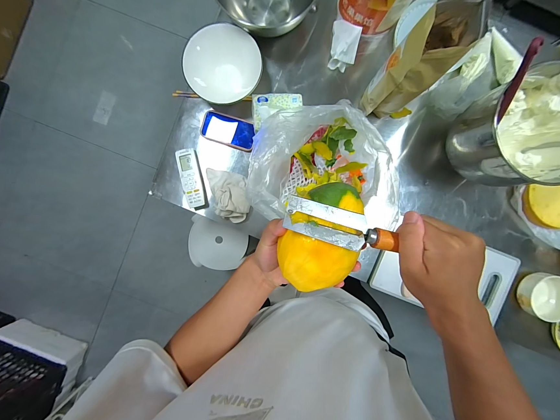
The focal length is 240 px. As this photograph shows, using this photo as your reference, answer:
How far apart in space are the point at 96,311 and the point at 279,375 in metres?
1.813

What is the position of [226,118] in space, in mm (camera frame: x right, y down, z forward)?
(-158, -265, 687)

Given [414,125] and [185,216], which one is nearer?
[414,125]

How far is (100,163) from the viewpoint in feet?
5.167

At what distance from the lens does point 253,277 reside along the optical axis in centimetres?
34.9

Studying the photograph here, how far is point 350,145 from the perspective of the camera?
538 millimetres

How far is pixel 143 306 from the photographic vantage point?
165.0 cm

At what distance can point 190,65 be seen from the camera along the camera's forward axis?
1.934ft

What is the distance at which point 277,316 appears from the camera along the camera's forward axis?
0.422 meters

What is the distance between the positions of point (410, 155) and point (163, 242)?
1.516 metres

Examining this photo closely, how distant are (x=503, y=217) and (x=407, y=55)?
0.558m

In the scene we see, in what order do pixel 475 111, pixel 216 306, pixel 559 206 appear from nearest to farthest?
1. pixel 216 306
2. pixel 475 111
3. pixel 559 206

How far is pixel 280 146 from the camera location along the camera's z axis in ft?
1.517

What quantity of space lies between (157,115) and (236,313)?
1.611 metres

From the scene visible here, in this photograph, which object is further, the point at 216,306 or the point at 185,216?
the point at 185,216

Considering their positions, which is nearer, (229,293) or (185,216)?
(229,293)

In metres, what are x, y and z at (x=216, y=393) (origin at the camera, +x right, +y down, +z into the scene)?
(-0.070, 0.202, 0.260)

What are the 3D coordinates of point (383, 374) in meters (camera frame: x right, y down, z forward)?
(0.152, 0.242, 0.348)

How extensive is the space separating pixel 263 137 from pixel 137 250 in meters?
1.445

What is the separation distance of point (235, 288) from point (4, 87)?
7.661 feet

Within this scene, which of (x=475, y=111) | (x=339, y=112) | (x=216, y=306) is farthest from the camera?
(x=475, y=111)

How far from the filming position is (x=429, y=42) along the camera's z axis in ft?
1.613

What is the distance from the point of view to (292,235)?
271 millimetres
